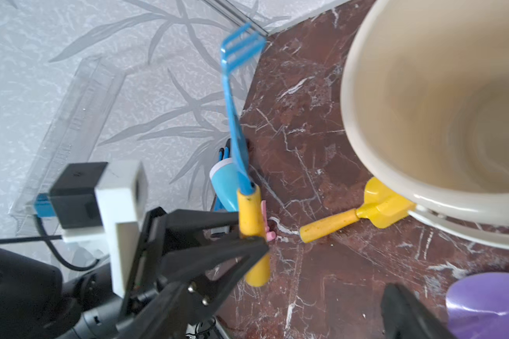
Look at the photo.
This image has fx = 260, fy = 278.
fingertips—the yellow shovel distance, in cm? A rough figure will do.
31 cm.
